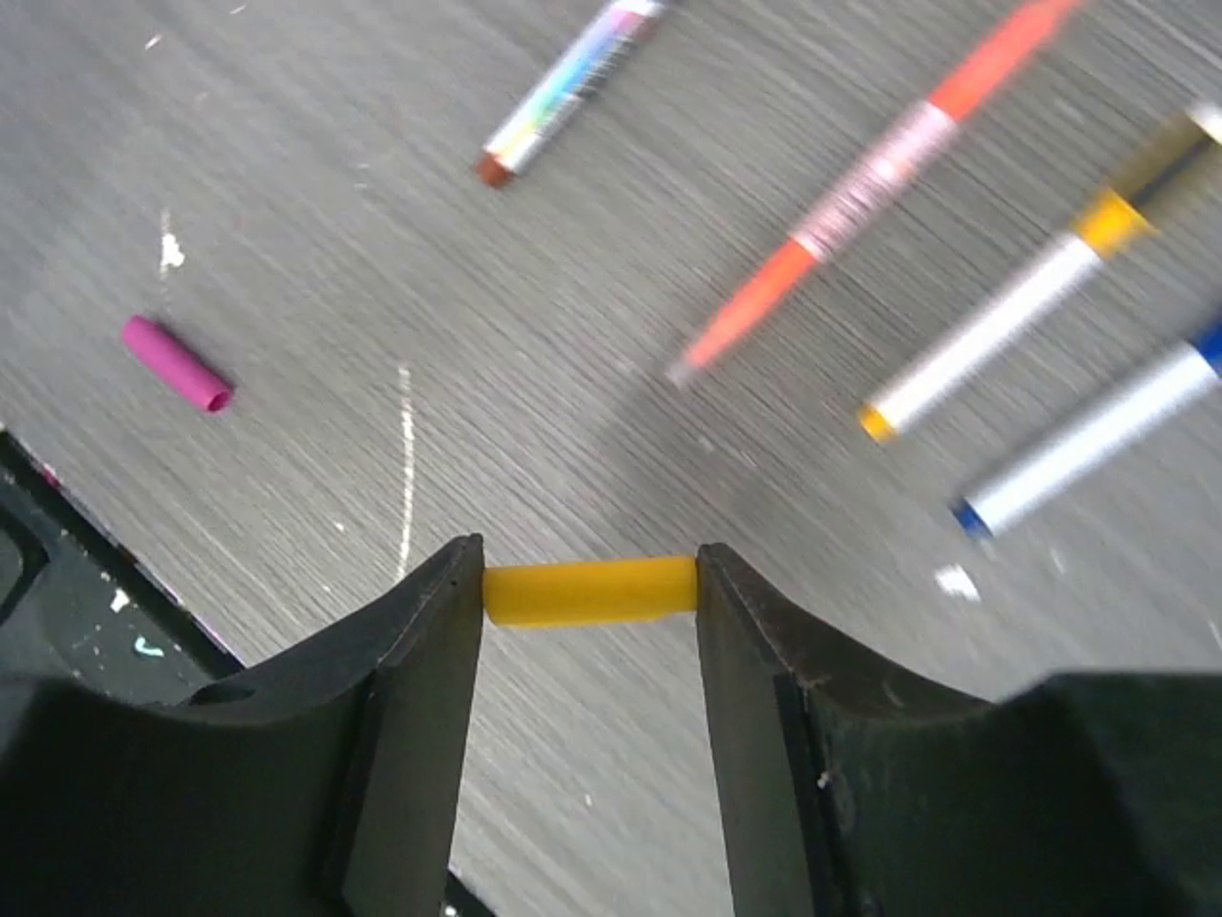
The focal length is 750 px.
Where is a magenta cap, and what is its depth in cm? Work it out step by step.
Pixel: (178, 365)
Edge pixels: (128, 322), (225, 408)
Size in the image = sqrt((225 - 128)^2 + (408 - 322)^2) = 130 px
True size: about 4.5 cm
Distance from the camera = focal length * true size / size in the image = 750 * 4.5 / 130 = 26.0 cm
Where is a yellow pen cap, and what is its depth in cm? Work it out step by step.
Pixel: (589, 591)
Edge pixels: (588, 562), (592, 625)
Size in the image = sqrt((592 - 588)^2 + (625 - 562)^2) = 63 px
True size: about 1.2 cm
Distance from the camera = focal length * true size / size in the image = 750 * 1.2 / 63 = 14.3 cm
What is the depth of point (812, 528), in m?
0.22
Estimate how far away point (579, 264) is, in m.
0.23
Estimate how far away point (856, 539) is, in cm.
22.1
